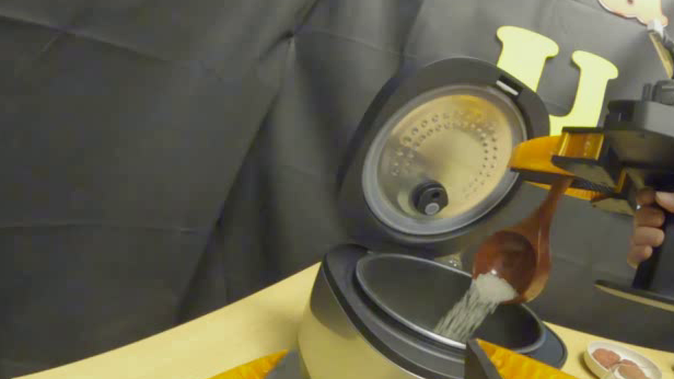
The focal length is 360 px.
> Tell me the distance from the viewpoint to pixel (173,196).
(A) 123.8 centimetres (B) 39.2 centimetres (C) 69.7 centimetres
C
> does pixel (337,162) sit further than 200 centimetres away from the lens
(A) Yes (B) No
B
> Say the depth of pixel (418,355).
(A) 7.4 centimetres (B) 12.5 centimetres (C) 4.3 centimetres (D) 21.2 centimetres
D
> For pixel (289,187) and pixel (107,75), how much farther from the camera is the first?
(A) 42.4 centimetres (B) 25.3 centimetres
A
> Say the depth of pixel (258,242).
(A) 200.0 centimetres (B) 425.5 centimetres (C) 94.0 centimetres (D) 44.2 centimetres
C
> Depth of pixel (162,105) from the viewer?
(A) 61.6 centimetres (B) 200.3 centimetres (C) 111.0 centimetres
A
